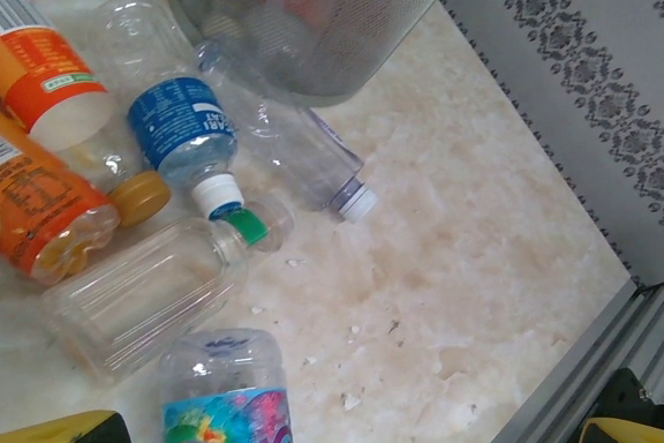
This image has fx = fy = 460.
Suppose a fan blew on the orange juice bottle located at (48, 216) from the side that faces away from the centre of the picture. Which way would it get pushed, right or left?
Answer: Right
To open up the sideways distance to the orange juice bottle located at (48, 216), should the arm shift left or right as seen by the wrist camera?
Answer: Right
